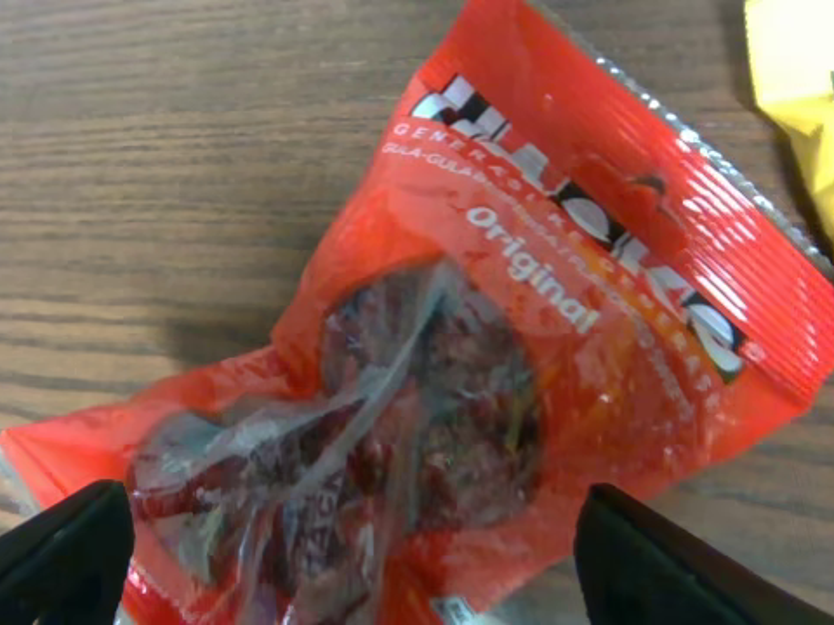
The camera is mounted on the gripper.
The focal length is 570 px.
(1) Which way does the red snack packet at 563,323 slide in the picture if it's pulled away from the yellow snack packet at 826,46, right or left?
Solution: Left
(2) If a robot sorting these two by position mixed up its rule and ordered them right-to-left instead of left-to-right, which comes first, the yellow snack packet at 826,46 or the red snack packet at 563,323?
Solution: The yellow snack packet
